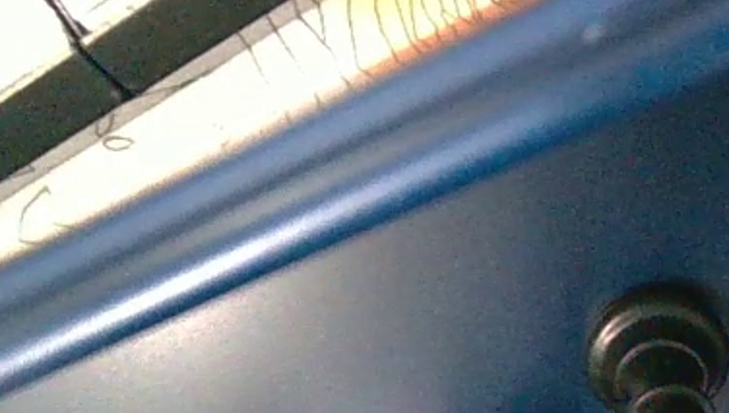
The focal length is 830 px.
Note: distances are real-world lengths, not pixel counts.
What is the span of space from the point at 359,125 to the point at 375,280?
18 millimetres

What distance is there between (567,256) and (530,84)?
0.072ft

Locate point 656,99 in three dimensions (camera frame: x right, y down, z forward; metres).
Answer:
(0.029, -0.011, 0.080)

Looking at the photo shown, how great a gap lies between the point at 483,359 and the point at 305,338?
0.067 ft

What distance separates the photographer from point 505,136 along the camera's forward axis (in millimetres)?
76

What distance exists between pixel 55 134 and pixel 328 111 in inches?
1.00

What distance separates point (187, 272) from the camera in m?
0.10

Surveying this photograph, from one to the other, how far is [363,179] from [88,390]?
0.05m

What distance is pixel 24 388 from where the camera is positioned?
0.11 metres

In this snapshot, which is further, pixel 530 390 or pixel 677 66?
pixel 530 390

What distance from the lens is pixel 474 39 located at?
3.20 inches

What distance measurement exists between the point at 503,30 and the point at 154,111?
0.128ft

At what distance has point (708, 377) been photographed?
83 millimetres

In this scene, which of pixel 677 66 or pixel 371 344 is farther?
pixel 371 344

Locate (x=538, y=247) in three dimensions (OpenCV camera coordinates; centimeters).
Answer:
(1.9, 0.4, 8.8)

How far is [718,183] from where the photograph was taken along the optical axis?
0.08 m

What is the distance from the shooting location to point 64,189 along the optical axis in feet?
0.33

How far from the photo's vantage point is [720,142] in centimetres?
8.0

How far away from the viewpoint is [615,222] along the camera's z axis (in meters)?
0.09

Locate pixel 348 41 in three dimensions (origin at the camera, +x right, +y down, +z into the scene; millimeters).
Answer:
(-1, -17, 88)

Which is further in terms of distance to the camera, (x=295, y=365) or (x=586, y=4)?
(x=295, y=365)
